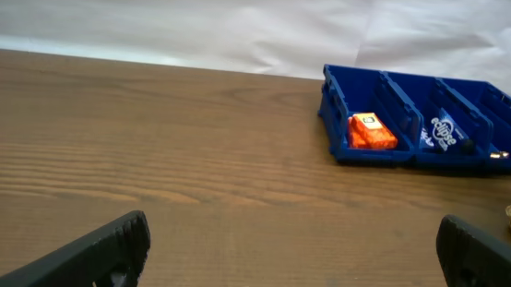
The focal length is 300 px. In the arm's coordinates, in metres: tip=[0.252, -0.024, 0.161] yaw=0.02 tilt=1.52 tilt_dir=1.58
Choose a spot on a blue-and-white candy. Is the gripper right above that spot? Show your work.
Blue-and-white candy: pixel (444, 130)
Going straight down, the gripper lands: below the image
Error right in the image ≈ 0.222 m
Error up in the image ≈ 0.304 m
Image right, in the arm's axes = (cos(yaw), sin(yaw)) = (cos(0.02), sin(0.02)) = (1.000, 0.020)
Image up, in the arm's axes = (-sin(yaw), cos(yaw)) = (-0.020, 1.000)
Move = error right * image right + error up * image up = 0.222 * (1.000, 0.020) + 0.304 * (-0.020, 1.000) = (0.216, 0.308) m
Target = tip + move = (0.252, -0.024) + (0.216, 0.308) = (0.468, 0.284) m
Length of the move = sqrt(0.216^2 + 0.308^2) = 0.376 m
Lined up (within 0.02 m)? 0.376 >= 0.02, so no
